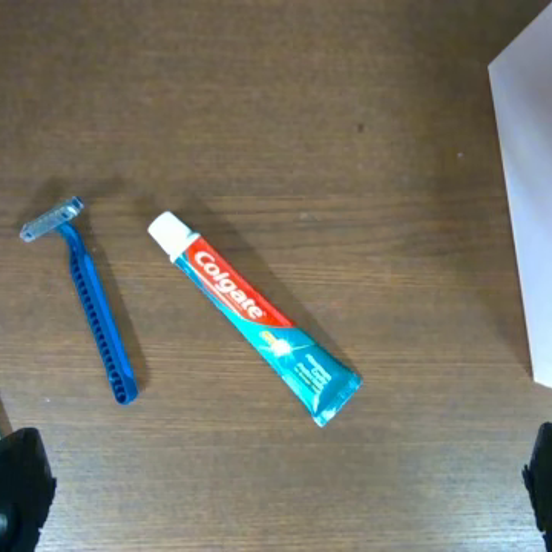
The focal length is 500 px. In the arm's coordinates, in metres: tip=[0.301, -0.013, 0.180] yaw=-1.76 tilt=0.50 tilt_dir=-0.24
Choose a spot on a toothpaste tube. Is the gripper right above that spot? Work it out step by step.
Toothpaste tube: pixel (321, 382)
Where the gripper would land: (283, 353)
Offset right in the image ≈ 0.021 m
Offset up in the image ≈ -0.016 m
Image right, in the arm's axes = (cos(yaw), sin(yaw)) = (cos(-1.76), sin(-1.76)) = (-0.188, -0.982)
Image up, in the arm's axes = (-sin(yaw), cos(yaw)) = (0.982, -0.188)
Move = offset right × image right + offset up × image up = 0.021 × (-0.188, -0.982) + (-0.016) × (0.982, -0.188) = (-0.020, -0.018) m
New position = tip + move = (0.301, -0.013) + (-0.020, -0.018) = (0.281, -0.031) m
Length of the move = √((-0.020)² + (-0.018)²) = 0.027 m
Lined up (within 0.02 m)? 0.027 ≥ 0.02, so no
